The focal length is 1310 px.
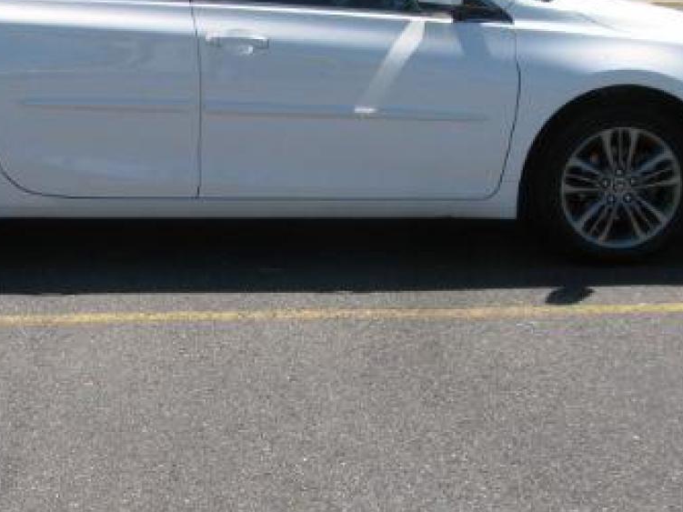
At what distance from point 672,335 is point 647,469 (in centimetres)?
123

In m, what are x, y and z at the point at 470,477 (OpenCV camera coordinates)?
(0.37, 0.63, 3.83)

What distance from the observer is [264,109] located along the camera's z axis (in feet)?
18.0

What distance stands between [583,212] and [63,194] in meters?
2.26

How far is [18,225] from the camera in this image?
6.48 metres

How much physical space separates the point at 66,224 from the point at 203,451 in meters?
2.84

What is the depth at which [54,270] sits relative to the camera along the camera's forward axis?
5.73m

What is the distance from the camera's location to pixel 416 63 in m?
5.53

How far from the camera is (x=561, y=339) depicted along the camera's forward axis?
497 cm

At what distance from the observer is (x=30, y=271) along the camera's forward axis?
5710 millimetres

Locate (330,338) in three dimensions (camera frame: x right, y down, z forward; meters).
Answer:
(-0.04, 0.31, 4.93)

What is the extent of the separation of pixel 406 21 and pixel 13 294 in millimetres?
2016

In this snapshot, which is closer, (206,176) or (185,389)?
(185,389)

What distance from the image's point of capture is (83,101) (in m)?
5.40

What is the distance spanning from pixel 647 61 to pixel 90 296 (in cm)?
256

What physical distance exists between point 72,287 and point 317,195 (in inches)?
44.0

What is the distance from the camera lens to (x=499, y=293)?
18.1 ft

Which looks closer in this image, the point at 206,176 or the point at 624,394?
the point at 624,394

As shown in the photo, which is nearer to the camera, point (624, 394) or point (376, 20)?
point (624, 394)

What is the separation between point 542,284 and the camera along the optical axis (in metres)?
5.64

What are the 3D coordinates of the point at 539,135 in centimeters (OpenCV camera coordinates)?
(85, -52, 571)
